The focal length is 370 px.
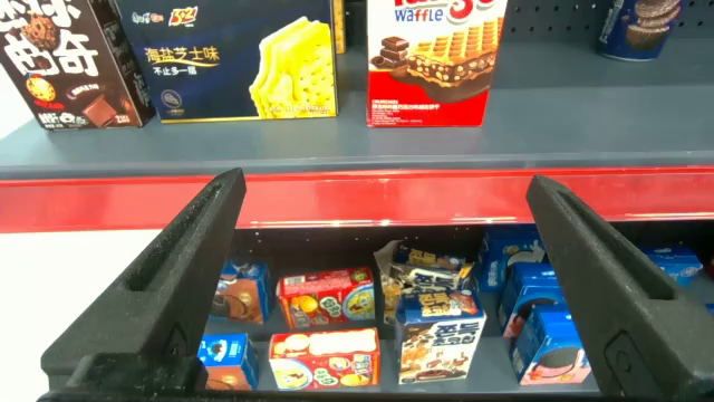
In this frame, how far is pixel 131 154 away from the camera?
0.279 meters

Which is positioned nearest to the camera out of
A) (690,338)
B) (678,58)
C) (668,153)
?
(690,338)

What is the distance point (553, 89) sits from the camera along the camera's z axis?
365 millimetres

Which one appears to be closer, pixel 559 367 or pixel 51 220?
pixel 51 220

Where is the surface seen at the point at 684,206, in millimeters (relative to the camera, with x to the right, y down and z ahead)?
(223, 0, 250)

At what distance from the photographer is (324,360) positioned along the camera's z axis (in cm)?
48.3

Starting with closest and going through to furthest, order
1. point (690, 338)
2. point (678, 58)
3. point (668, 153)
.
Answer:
point (690, 338) < point (668, 153) < point (678, 58)

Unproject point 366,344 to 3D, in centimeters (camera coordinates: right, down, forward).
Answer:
(1.4, 18.2, 48.6)

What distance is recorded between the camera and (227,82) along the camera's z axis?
0.298m

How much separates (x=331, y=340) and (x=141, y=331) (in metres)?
0.454

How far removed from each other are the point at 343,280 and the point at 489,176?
341 millimetres

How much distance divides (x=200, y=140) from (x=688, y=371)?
304 millimetres

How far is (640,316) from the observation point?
74 millimetres

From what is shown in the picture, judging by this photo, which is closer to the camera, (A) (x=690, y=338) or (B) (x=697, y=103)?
(A) (x=690, y=338)

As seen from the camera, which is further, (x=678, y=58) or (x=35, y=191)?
(x=678, y=58)

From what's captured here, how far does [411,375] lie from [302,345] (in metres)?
0.156

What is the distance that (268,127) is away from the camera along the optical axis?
1.005ft

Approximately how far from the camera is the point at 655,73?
0.403 metres

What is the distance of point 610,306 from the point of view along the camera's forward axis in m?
0.084

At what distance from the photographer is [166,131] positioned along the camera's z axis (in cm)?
30.8

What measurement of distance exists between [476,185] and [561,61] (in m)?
0.286

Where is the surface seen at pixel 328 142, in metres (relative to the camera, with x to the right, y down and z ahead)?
(-0.021, -0.049, 0.285)

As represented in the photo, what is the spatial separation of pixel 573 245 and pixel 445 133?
0.204 metres
